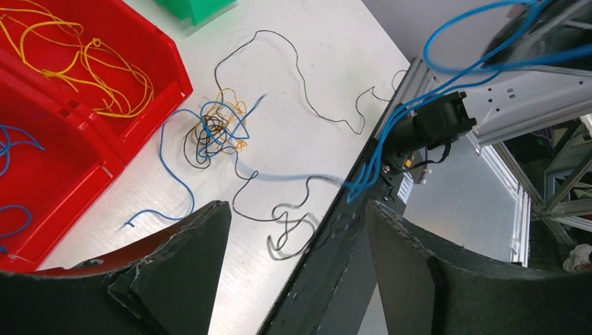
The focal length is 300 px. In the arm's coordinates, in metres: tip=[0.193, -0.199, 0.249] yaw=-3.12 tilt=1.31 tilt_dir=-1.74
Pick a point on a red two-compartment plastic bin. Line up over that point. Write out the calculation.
Red two-compartment plastic bin: at (56, 178)
Going straight down, the gripper lands at: (177, 252)
Gap right in the picture ≈ -0.122 m
Gap up in the picture ≈ 0.061 m
Picture right, in the arm's axes = (cos(yaw), sin(yaw)) = (cos(-3.12), sin(-3.12)) = (-1.000, -0.022)
Picture up, in the arm's axes = (-sin(yaw), cos(yaw)) = (0.022, -1.000)
Move = gap right × picture right + gap up × picture up = -0.122 × (-1.000, -0.022) + 0.061 × (0.022, -1.000) = (0.123, -0.058) m
Target = tip + move = (0.193, -0.199) + (0.123, -0.058) = (0.316, -0.257) m
Length of the move = √(0.123² + (-0.058)²) = 0.136 m
Lined up already (within 0.02 m)? 0.136 ≥ 0.02, so no
